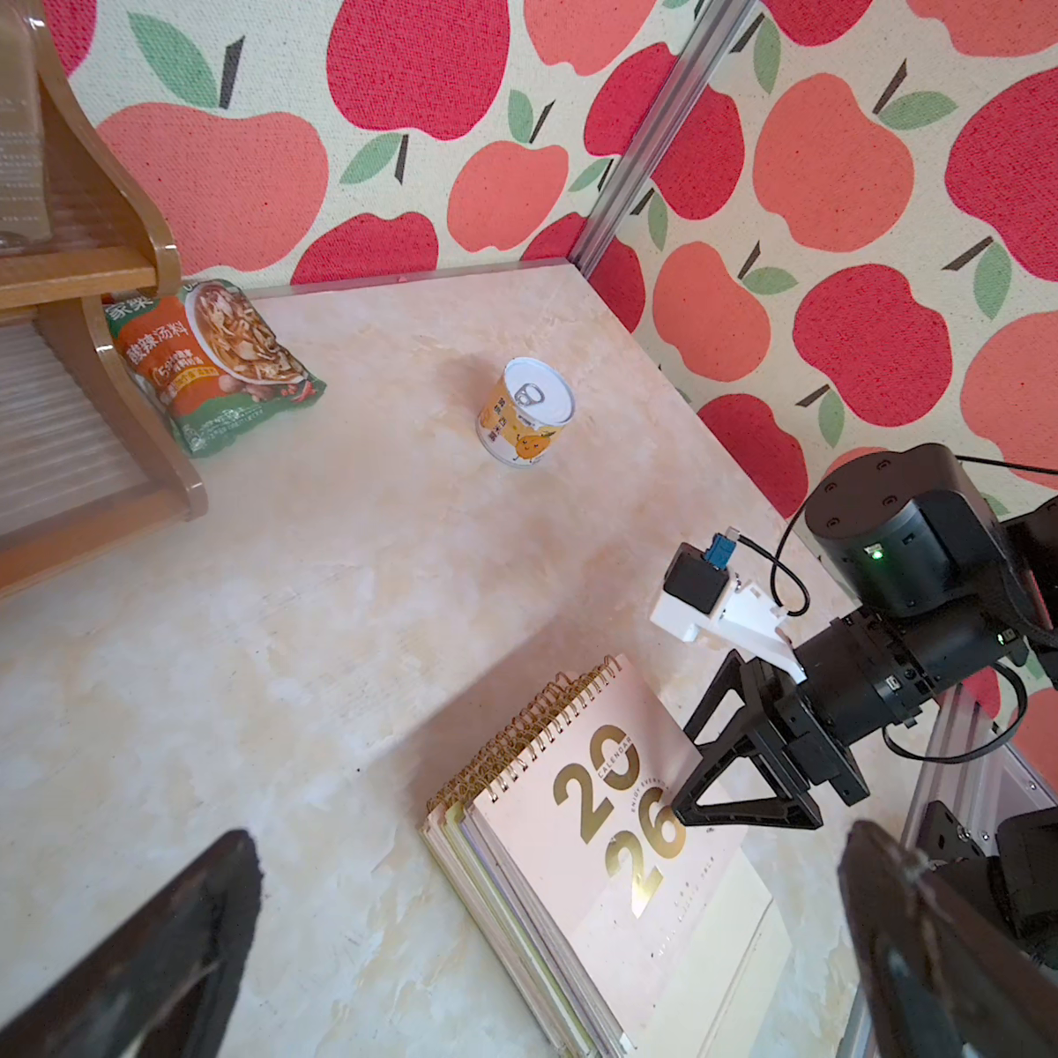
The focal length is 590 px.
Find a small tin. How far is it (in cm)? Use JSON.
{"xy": [531, 402], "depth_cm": 52.3}
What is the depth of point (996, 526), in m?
0.278
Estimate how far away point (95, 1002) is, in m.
0.063
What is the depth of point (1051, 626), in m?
0.276
